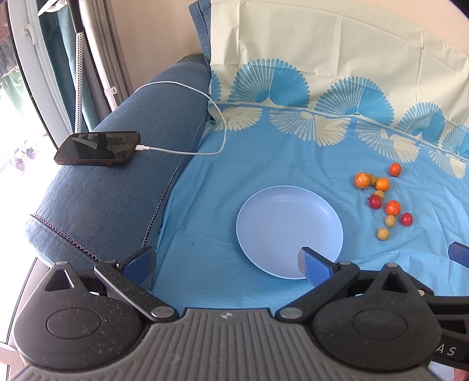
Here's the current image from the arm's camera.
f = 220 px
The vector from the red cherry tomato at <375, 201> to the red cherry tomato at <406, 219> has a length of 8.9 cm.
